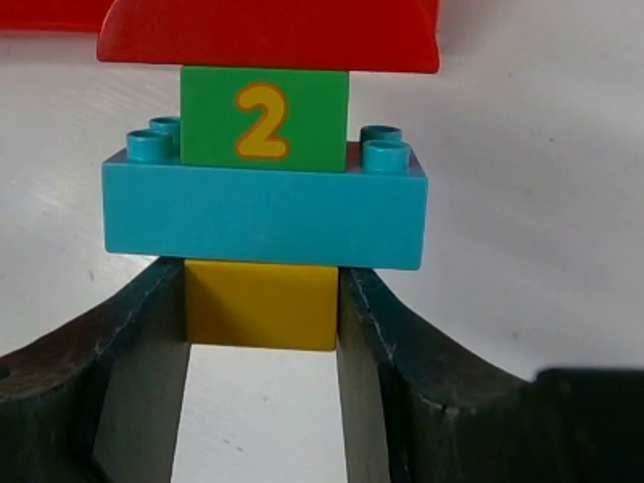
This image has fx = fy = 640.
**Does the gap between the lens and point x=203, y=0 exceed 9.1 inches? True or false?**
False.

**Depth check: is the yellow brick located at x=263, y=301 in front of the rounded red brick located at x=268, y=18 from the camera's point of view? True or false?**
False.

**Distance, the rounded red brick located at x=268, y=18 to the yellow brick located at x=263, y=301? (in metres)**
Around 0.055 metres, point to point.

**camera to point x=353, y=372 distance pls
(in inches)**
Its depth is about 4.1 inches.

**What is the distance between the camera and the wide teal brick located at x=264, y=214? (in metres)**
I'd estimate 0.118 metres.

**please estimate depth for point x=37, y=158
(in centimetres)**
Approximately 30.9 centimetres.

